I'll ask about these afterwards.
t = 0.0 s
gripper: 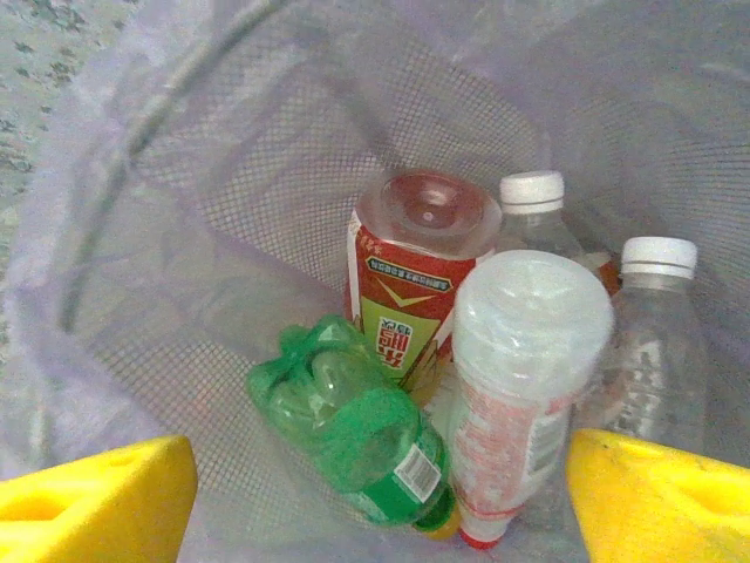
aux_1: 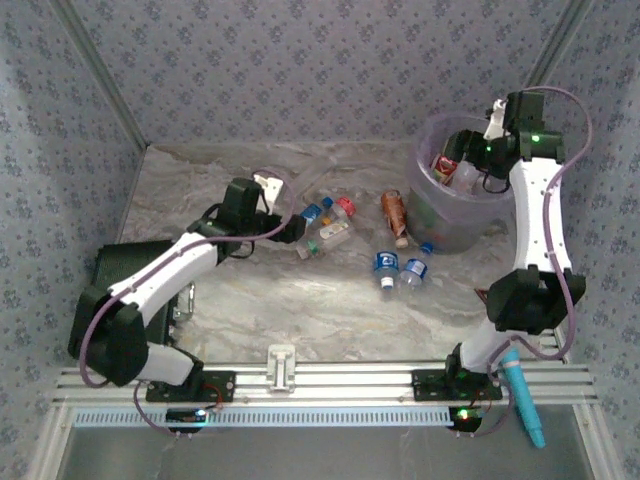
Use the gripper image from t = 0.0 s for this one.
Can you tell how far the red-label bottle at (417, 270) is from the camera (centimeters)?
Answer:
Around 19.7 cm.
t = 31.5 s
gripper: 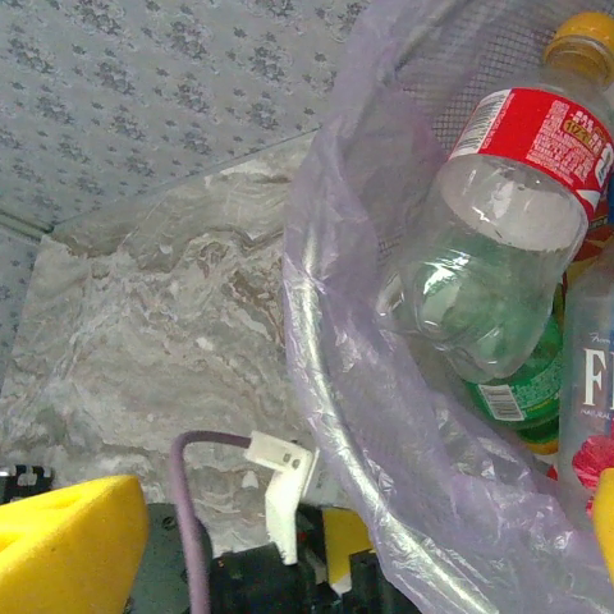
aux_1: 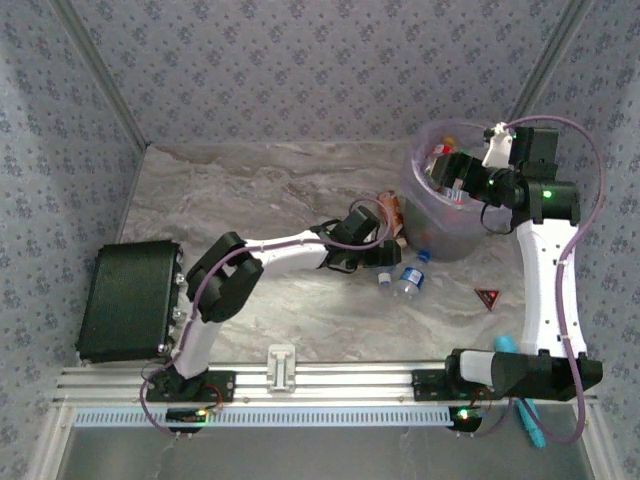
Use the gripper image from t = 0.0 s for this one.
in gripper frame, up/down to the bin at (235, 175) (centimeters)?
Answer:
Shift 3.8 cm up to line up.
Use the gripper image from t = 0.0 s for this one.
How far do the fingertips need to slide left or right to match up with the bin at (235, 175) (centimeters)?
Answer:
Best guess: 4.9 cm to the left.
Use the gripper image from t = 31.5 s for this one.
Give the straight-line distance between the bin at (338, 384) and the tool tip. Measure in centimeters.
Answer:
The bin at (338, 384) is 8.1 cm away.
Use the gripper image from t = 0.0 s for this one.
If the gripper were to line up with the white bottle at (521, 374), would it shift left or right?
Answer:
Right, no doubt.
